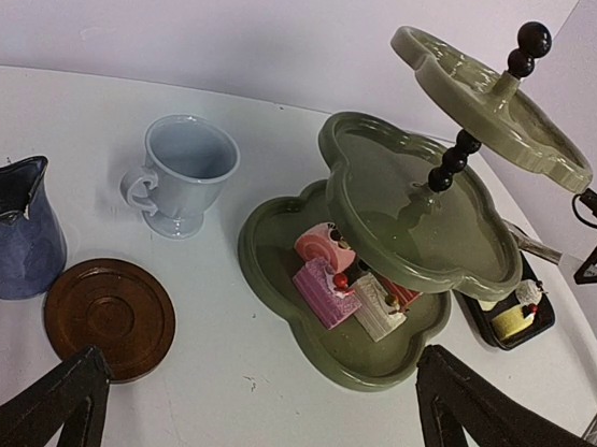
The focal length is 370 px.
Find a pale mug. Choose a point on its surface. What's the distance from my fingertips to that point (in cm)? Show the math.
Where the fingertips would meet: pixel (264, 371), depth ≈ 9.3 cm
Pale mug: pixel (193, 157), depth ≈ 35.5 cm
Ahead = object depth - fingertip depth = 35.5 - 9.3 = 26.2 cm
Right of the fingertips ≈ -7.1 cm
Down from the fingertips ≈ -7.9 cm
Total distance = sqrt(ahead^2 + right^2 + down^2) = sqrt(26.2^2 + (-7.1)^2 + (-7.9)^2) = 28.3 cm
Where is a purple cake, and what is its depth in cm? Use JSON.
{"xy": [333, 306], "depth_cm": 32.9}
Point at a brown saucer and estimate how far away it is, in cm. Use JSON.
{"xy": [107, 304], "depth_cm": 27.5}
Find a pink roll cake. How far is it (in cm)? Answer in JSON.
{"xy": [322, 242], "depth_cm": 36.6}
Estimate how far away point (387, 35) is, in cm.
57.3
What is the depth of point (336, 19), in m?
0.53
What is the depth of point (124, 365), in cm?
24.2
